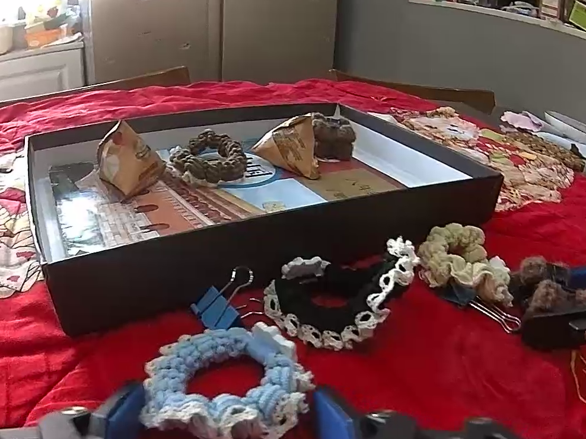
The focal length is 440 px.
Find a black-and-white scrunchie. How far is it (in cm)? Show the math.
Position in the image: (326, 327)
Endpoints: (266, 314), (407, 286)
Size in pixels = √((407 - 266)² + (314 - 286)²) = 144 px
Actual size ≈ 6.6 cm
Depth = focal length × actual size / size in pixels = 440 × 6.6 / 144 = 20.2 cm
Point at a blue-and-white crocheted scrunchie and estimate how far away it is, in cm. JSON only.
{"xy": [270, 410], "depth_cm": 14.5}
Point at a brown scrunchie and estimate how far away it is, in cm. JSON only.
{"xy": [228, 169], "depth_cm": 31.6}
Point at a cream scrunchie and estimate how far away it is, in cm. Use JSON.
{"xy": [471, 268], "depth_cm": 21.2}
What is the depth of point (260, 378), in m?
0.17
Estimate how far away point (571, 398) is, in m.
0.16
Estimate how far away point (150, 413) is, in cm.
14.2
